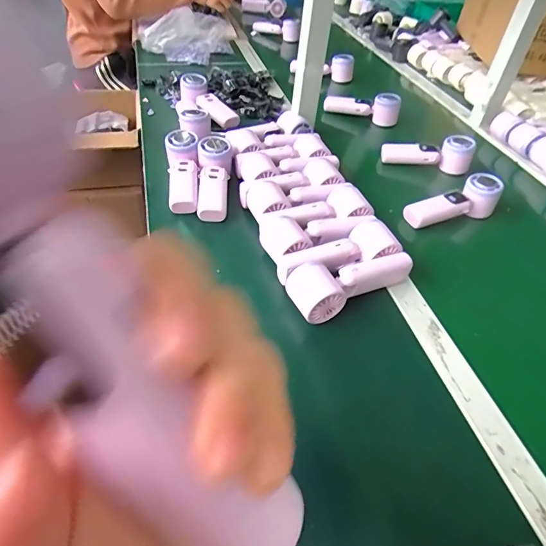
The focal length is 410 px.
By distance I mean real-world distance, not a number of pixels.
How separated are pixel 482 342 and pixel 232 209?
1.742 feet

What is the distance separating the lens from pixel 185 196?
2.007 ft

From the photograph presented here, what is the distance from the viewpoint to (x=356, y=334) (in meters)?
0.536

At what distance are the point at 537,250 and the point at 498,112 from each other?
0.367 m

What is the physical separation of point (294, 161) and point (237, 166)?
9.5cm

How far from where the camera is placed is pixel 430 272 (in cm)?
75.3

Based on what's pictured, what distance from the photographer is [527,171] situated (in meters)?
0.835

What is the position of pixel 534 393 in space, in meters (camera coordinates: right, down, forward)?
(0.473, 0.218, 0.740)

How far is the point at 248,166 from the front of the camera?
0.664m

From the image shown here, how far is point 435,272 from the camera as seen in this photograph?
75.2 cm

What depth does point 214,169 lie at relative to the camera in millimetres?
653

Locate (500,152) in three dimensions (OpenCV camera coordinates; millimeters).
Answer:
(501, -265, 901)

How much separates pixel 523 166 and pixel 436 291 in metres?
0.343

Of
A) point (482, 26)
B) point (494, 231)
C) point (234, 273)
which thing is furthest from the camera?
point (482, 26)

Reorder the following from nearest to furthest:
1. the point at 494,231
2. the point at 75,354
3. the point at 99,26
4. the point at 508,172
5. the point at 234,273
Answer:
the point at 75,354 → the point at 234,273 → the point at 494,231 → the point at 508,172 → the point at 99,26

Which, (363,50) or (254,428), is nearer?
(254,428)

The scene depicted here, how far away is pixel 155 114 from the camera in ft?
2.940

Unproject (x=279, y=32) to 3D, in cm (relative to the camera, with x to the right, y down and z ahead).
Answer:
(2.2, -77.1, 131.0)

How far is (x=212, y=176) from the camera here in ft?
2.109

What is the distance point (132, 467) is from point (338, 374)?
1.578ft

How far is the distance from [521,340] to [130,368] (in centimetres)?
83.0

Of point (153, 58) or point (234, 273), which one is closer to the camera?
point (234, 273)

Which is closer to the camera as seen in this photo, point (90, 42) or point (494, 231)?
point (494, 231)
